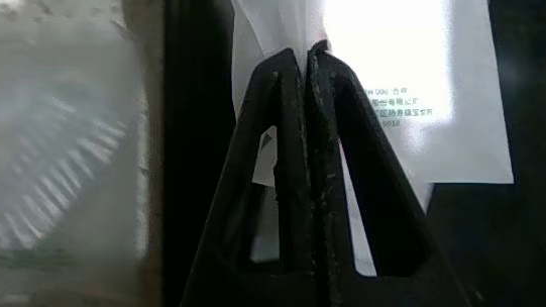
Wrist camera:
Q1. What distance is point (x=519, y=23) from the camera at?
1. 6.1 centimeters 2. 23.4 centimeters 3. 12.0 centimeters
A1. 2. 23.4 centimeters

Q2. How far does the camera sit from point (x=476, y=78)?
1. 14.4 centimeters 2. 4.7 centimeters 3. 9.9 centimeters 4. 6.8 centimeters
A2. 1. 14.4 centimeters

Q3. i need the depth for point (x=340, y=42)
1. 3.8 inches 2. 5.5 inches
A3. 2. 5.5 inches

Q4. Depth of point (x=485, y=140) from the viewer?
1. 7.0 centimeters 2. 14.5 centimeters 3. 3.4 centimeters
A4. 2. 14.5 centimeters

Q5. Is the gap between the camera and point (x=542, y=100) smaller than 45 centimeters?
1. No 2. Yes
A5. 2. Yes

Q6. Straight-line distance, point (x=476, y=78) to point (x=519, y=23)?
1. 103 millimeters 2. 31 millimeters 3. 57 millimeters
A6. 1. 103 millimeters

